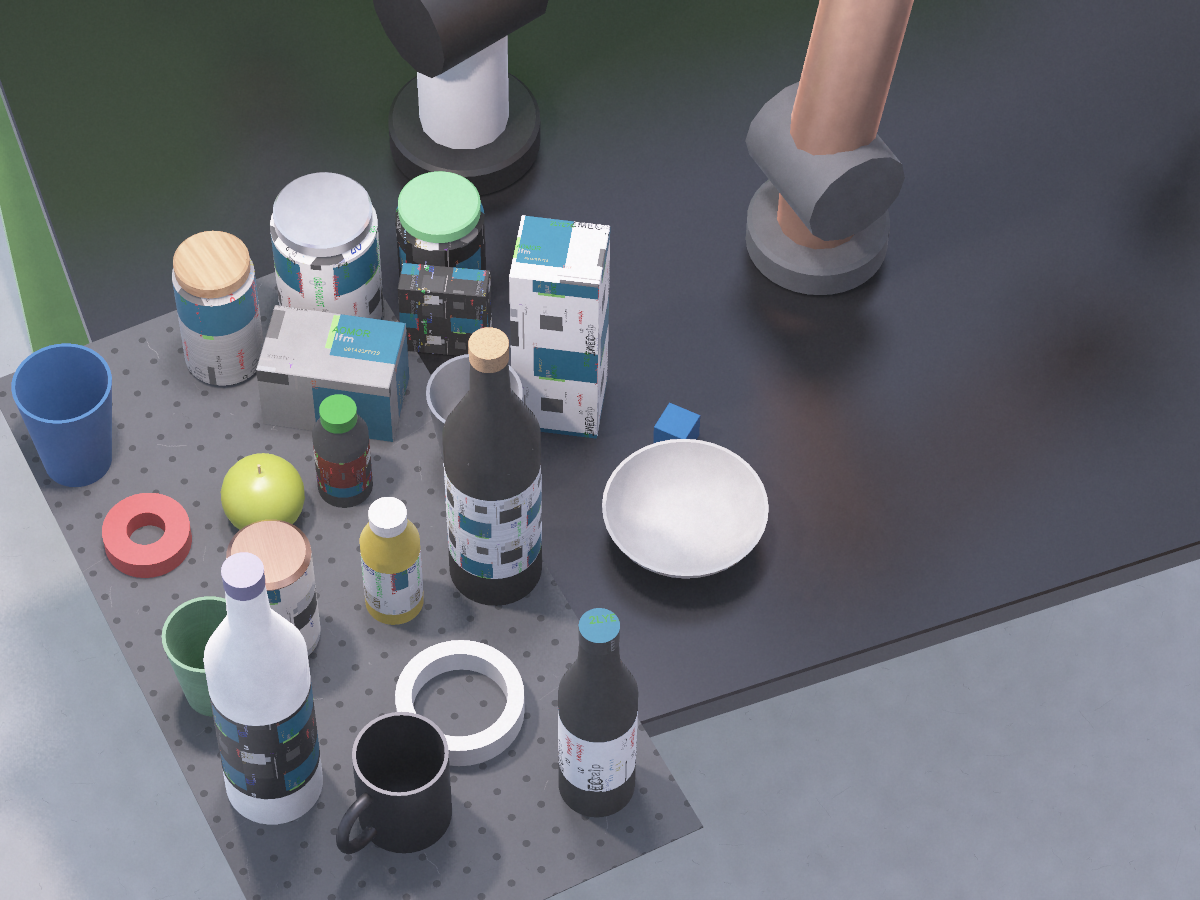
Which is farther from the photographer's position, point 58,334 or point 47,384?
point 58,334

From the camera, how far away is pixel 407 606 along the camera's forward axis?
253.8 cm

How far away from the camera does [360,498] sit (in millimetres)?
2618

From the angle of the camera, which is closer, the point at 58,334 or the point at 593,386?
the point at 593,386

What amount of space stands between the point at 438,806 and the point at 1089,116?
942mm

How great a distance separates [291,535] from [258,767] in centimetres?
19.2

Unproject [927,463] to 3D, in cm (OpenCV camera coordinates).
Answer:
(27.5, 1.1, 265.4)

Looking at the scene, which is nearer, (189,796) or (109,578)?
(109,578)

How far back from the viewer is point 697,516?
2616 millimetres

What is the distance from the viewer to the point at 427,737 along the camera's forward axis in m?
2.42

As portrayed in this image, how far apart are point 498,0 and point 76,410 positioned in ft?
1.62

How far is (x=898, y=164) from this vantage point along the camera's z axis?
8.754 feet

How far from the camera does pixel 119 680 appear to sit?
3289 mm

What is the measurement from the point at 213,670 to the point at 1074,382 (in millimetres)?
828

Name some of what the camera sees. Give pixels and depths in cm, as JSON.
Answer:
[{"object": "bowl", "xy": [685, 508], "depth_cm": 262.0}, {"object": "block", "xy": [676, 424], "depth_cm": 263.9}]

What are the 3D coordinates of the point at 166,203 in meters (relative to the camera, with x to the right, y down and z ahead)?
(-0.386, -0.220, 2.811)

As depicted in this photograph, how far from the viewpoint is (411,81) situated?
9.356 ft

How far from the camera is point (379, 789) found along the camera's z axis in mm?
2363
